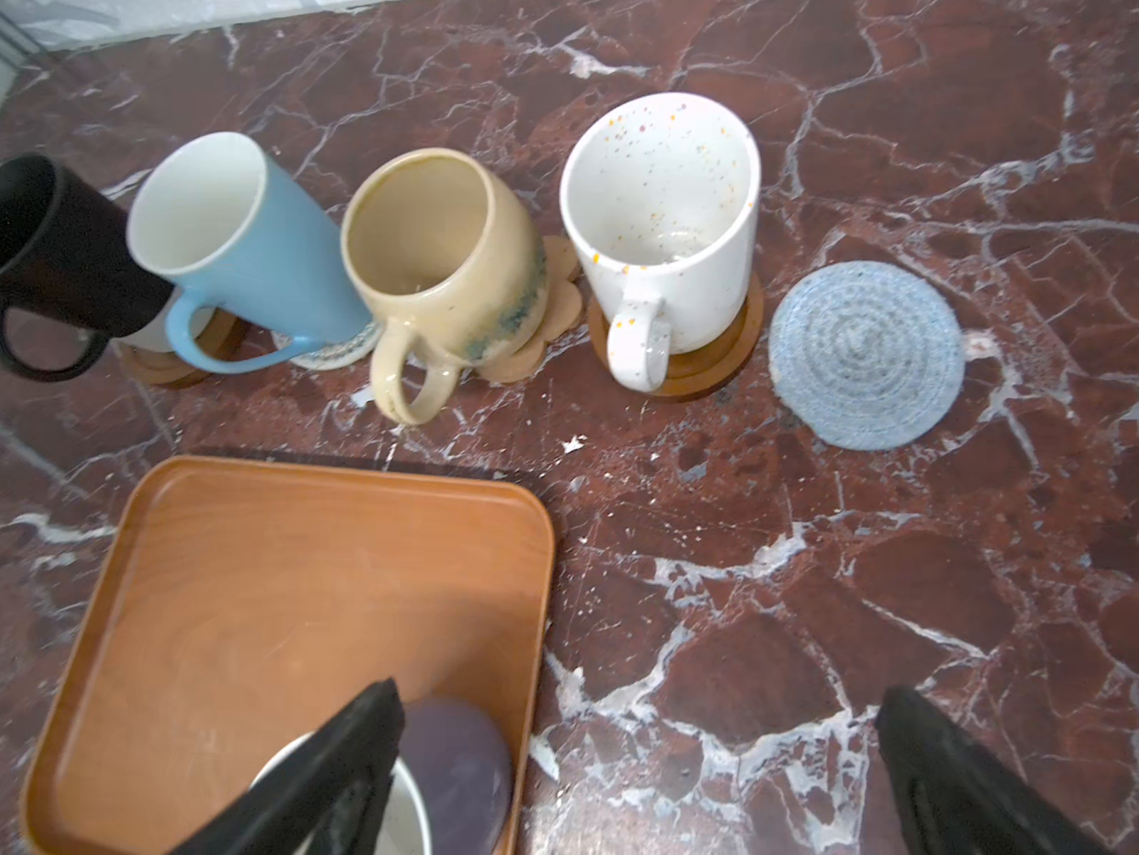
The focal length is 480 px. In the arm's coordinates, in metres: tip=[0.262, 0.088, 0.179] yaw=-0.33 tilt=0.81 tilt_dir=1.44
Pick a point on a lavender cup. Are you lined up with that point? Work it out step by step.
Lavender cup: pixel (448, 770)
Where the gripper would land if it went straight down: (690, 640)
Gap right in the picture ≈ -0.097 m
Gap up in the picture ≈ -0.044 m
Picture right, in the arm's axes = (cos(yaw), sin(yaw)) = (cos(-0.33), sin(-0.33)) = (0.946, -0.324)
Picture up, in the arm's axes = (-sin(yaw), cos(yaw)) = (0.324, 0.946)
Move = gap right · picture right + gap up · picture up = -0.097 · (0.946, -0.324) + (-0.044) · (0.324, 0.946) = (-0.106, -0.010) m
New position = tip + move = (0.262, 0.088) + (-0.106, -0.010) = (0.156, 0.078) m
Length of the move = √((-0.106)² + (-0.010)²) = 0.106 m
Lined up (within 0.02 m)? 0.106 ≥ 0.02, so no
